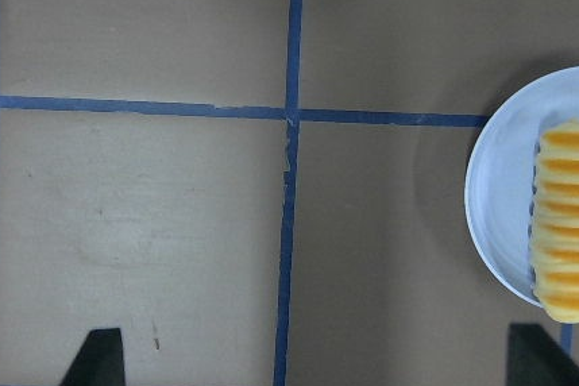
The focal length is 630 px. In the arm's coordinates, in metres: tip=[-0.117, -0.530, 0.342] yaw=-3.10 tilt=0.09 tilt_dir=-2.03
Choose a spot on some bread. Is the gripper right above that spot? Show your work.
Bread: pixel (575, 246)
Spot straight below the gripper: (263, 171)
Gap right in the picture ≈ 0.231 m
Gap up in the picture ≈ -0.056 m
Picture right, in the arm's axes = (cos(yaw), sin(yaw)) = (cos(-3.10), sin(-3.10)) = (-0.999, -0.042)
Picture up, in the arm's axes = (-sin(yaw), cos(yaw)) = (0.042, -0.999)
Move = gap right · picture right + gap up · picture up = 0.231 · (-0.999, -0.042) + (-0.056) · (0.042, -0.999) = (-0.233, 0.046) m
Target = tip + move = (-0.117, -0.530) + (-0.233, 0.046) = (-0.350, -0.484) m
Length of the move = √((-0.233)² + 0.046²) = 0.237 m
Lined up (within 0.02 m)? 0.237 ≥ 0.02, so no
